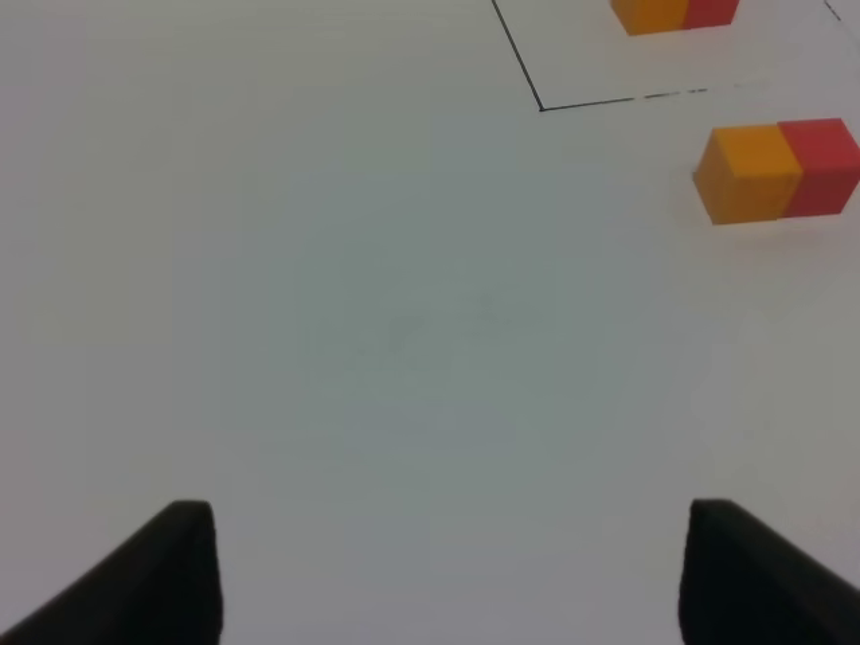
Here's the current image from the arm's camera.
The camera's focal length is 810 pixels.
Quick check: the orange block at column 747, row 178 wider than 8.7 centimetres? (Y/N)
N
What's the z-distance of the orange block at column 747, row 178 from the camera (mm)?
430 millimetres
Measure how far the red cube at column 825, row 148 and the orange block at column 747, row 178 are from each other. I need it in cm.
4.9 centimetres
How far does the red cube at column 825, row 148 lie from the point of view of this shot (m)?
0.440 metres
